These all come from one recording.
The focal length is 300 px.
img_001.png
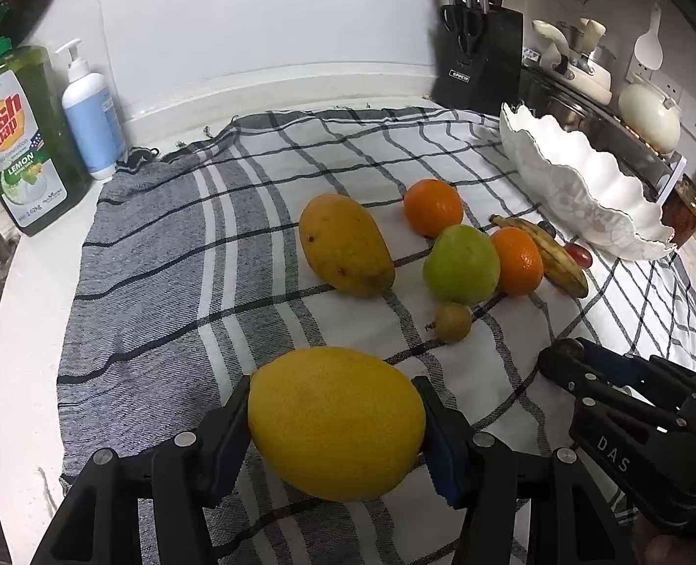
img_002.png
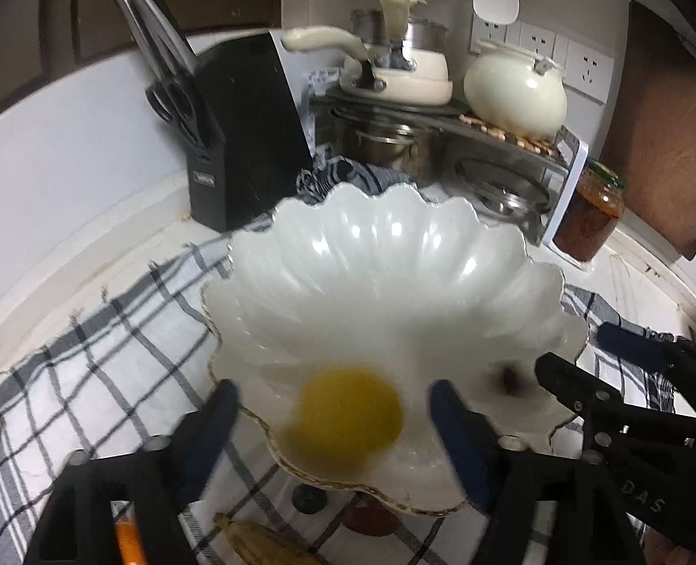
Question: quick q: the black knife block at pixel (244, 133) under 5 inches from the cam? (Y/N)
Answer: N

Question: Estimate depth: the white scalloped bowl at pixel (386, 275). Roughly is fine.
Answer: 11 inches

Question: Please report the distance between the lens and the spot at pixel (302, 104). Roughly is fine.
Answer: 16 inches

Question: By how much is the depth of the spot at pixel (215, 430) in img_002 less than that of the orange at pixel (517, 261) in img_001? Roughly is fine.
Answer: 4 inches

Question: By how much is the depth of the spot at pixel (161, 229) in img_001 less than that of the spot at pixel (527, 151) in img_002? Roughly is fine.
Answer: 4 inches

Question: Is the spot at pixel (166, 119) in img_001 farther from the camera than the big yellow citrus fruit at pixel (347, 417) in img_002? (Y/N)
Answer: Y

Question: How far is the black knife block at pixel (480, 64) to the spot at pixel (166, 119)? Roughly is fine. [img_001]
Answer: 19 inches

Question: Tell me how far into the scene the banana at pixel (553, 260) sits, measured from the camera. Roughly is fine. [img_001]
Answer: 8 inches

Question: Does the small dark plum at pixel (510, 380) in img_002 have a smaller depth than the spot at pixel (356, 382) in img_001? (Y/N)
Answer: N

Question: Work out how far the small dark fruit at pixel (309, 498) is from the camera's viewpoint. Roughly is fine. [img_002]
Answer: 6 inches

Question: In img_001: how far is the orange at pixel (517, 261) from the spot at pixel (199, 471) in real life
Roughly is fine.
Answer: 8 inches

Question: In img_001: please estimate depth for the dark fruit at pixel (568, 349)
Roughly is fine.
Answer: 6 inches

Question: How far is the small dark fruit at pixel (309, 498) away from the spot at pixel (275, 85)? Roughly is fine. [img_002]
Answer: 15 inches

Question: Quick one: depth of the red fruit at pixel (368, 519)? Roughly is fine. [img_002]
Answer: 5 inches

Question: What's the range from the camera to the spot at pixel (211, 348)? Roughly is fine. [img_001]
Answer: 6 inches

